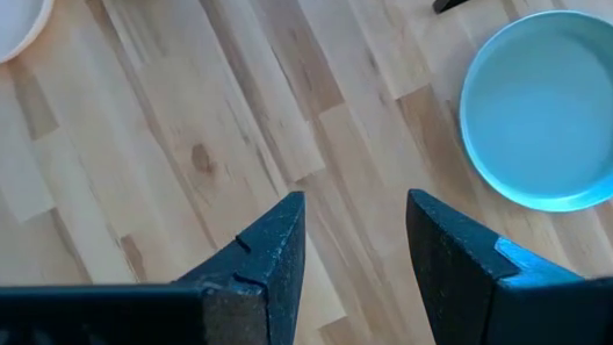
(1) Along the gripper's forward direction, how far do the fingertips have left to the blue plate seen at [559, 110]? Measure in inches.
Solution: 10.2 inches
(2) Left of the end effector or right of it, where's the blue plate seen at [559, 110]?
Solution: right
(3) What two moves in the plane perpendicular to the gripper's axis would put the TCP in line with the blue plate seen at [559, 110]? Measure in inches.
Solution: 8.7 inches to the right and 1.8 inches down
